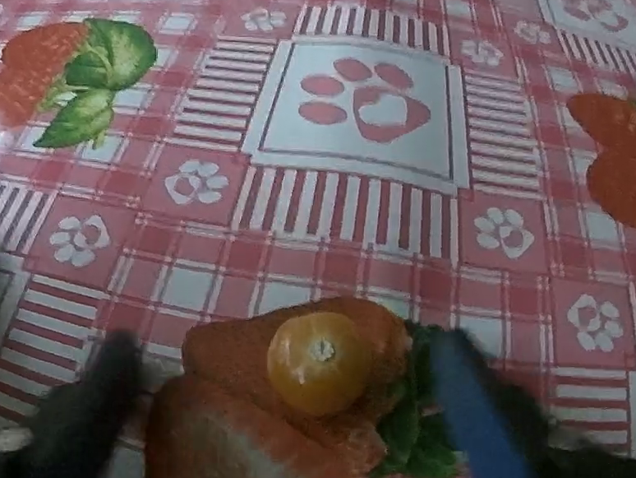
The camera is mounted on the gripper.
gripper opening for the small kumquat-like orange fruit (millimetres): 20
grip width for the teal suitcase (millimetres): not in this picture
